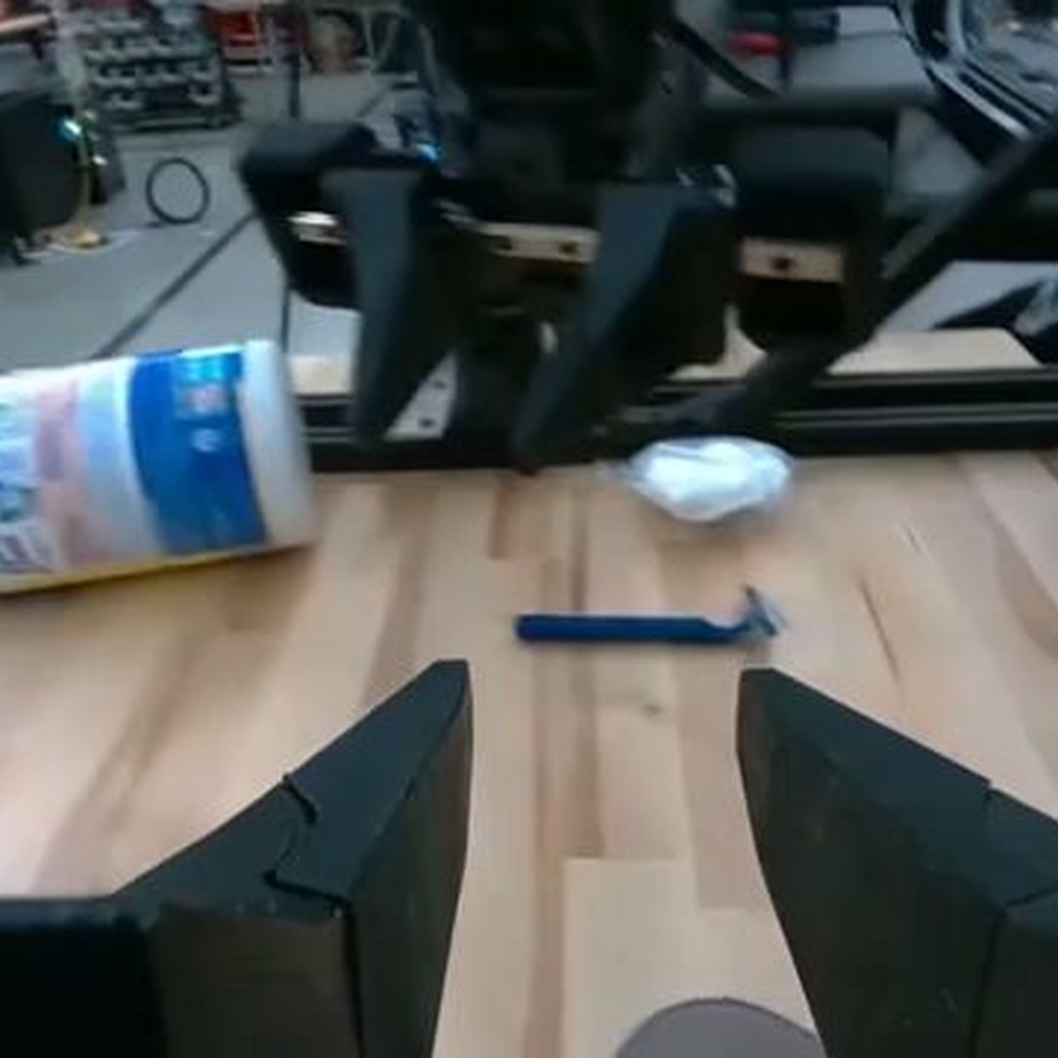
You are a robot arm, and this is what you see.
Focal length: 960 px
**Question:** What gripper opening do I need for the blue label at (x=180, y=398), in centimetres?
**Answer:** 4.9 centimetres

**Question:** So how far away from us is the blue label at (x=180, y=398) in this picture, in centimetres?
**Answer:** 43.9 centimetres

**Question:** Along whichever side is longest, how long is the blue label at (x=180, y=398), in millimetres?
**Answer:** 95 millimetres

